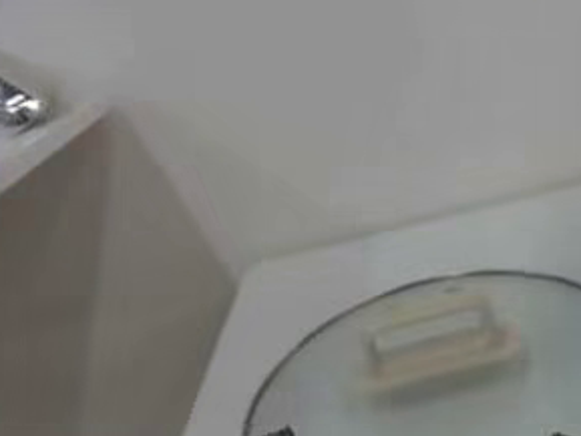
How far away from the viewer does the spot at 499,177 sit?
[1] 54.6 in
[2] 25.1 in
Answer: [2]
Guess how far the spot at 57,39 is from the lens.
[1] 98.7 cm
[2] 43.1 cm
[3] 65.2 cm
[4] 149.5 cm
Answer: [3]
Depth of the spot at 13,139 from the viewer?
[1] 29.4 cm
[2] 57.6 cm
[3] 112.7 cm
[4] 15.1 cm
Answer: [2]
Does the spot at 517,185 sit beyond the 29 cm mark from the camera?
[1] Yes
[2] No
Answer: [1]
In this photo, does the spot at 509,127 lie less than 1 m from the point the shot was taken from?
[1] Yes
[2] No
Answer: [1]
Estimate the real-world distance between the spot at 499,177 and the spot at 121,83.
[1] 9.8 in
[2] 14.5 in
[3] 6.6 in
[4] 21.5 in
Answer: [2]
